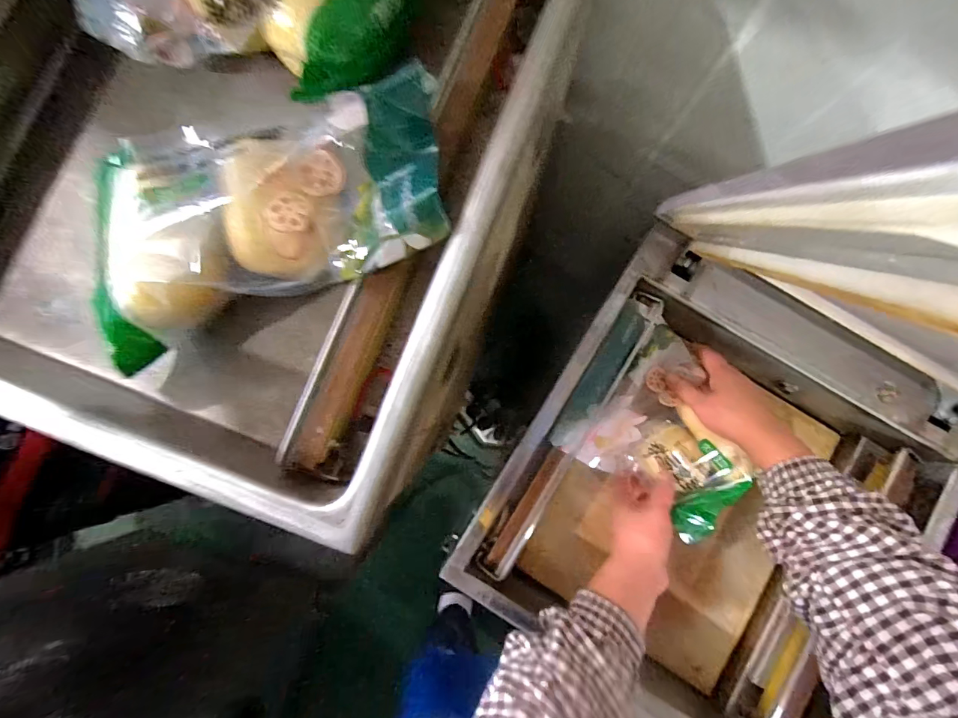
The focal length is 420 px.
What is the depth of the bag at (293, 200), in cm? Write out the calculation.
Endpoints: (95, 268), (439, 173)
True size ~ 23.4 cm
Apparent size = sqrt((439 - 95)**2 + (268 - 173)**2) = 357 px
Distance = focal length * true size / apparent size = 420 * 23.4 / 357 = 27.5 cm
